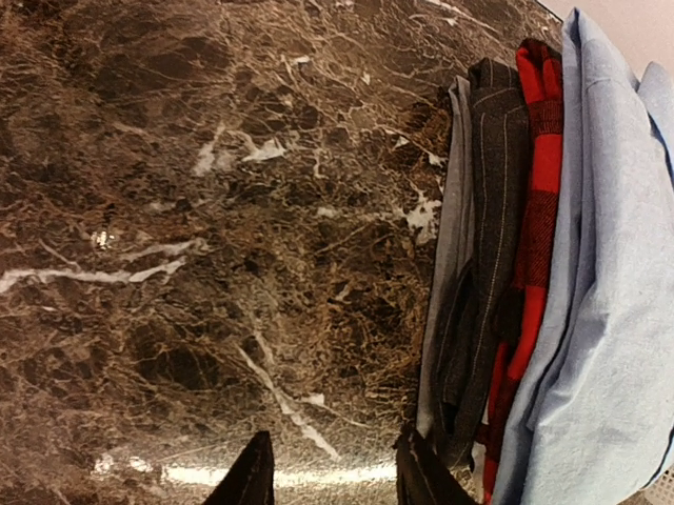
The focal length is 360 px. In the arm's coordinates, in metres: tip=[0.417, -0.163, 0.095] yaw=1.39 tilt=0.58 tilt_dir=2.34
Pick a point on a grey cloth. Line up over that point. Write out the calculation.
Grey cloth: pixel (595, 444)
Going straight down, the gripper lands at: (277, 374)
Offset right in the image ≈ 0.095 m
Offset up in the image ≈ -0.020 m
Image right, in the arm's axes = (cos(yaw), sin(yaw)) = (cos(1.39), sin(1.39)) = (0.180, 0.984)
Image up, in the arm's axes = (-sin(yaw), cos(yaw)) = (-0.984, 0.180)
Move = offset right × image right + offset up × image up = 0.095 × (0.180, 0.984) + (-0.020) × (-0.984, 0.180) = (0.037, 0.090) m
Target = tip + move = (0.417, -0.163) + (0.037, 0.090) = (0.454, -0.073) m
Length of the move = √(0.037² + 0.090²) = 0.097 m
Lined up to begin with (within 0.02 m)? 0.097 ≥ 0.02, so no
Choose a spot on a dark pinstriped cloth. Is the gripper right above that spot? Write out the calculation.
Dark pinstriped cloth: pixel (499, 116)
Going straight down, the gripper lands at: (277, 374)
Offset right in the image ≈ 0.097 m
Offset up in the image ≈ 0.122 m
Image right, in the arm's axes = (cos(yaw), sin(yaw)) = (cos(1.39), sin(1.39)) = (0.180, 0.984)
Image up, in the arm's axes = (-sin(yaw), cos(yaw)) = (-0.984, 0.180)
Move = offset right × image right + offset up × image up = 0.097 × (0.180, 0.984) + 0.122 × (-0.984, 0.180) = (-0.103, 0.117) m
Target = tip + move = (0.417, -0.163) + (-0.103, 0.117) = (0.314, -0.046) m
Length of the move = √((-0.103)² + 0.117²) = 0.156 m
Lined up (within 0.02 m)? 0.156 ≥ 0.02, so no
